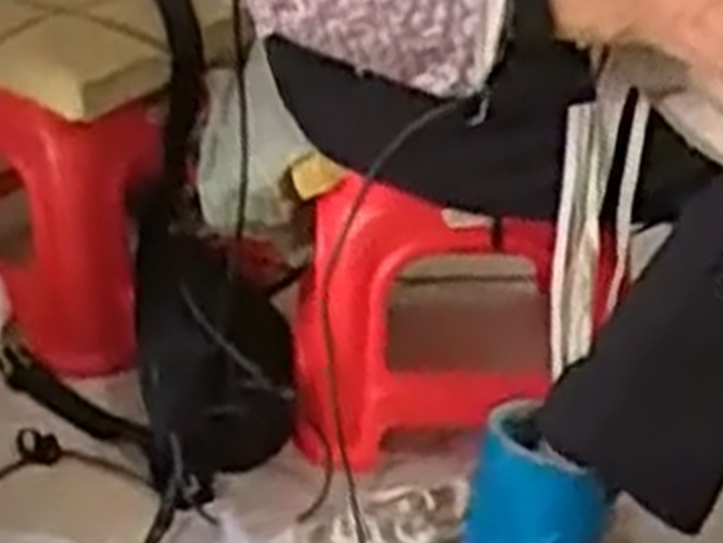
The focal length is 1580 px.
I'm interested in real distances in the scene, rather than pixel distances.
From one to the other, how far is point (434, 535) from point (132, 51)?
513 millimetres

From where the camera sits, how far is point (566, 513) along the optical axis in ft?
3.697

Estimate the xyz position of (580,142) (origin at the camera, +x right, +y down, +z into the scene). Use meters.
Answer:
(0.149, -0.087, 1.070)

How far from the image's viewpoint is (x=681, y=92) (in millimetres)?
1029

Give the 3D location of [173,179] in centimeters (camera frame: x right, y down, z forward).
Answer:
(-17.8, -8.7, 150.2)

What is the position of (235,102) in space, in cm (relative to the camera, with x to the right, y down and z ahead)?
(-11.3, -15.2, 142.6)

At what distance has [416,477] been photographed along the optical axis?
52.94 inches

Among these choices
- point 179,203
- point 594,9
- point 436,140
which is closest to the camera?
point 594,9

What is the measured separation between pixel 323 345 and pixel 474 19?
1.323ft

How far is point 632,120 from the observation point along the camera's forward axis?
1.049 meters

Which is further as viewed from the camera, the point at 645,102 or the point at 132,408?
the point at 132,408

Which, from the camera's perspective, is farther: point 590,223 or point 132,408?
point 132,408

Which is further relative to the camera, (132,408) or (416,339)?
(416,339)

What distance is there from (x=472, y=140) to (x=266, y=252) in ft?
1.620

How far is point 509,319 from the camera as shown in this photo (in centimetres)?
167.7

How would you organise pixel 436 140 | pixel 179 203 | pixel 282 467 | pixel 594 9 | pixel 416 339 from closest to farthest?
1. pixel 594 9
2. pixel 436 140
3. pixel 282 467
4. pixel 179 203
5. pixel 416 339

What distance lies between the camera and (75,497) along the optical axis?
1.327 metres

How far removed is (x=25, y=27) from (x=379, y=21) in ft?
2.032

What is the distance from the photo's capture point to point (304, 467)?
1352 mm

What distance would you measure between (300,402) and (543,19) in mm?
486

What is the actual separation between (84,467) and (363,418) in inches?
9.95

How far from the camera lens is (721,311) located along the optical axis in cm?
105.6

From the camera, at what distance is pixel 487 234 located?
129.8 centimetres
